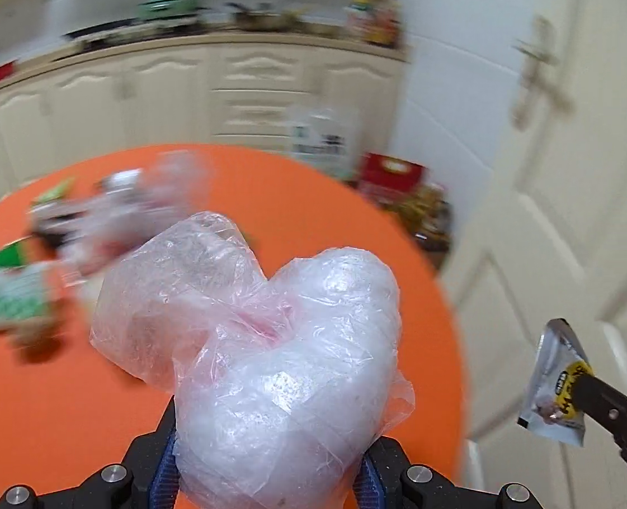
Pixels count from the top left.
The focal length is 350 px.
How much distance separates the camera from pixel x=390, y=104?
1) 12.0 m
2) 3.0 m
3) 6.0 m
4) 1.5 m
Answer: 4)
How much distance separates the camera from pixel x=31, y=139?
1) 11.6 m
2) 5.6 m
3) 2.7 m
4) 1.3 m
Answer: 4)
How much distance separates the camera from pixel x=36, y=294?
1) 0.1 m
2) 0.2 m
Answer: 2)
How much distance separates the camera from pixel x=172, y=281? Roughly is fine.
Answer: 0.1 m
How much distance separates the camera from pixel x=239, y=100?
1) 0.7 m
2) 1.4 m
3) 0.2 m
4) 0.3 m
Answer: 2)
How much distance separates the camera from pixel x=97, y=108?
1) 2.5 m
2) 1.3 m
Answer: 2)
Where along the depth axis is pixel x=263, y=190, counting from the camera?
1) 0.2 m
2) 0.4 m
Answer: 2)
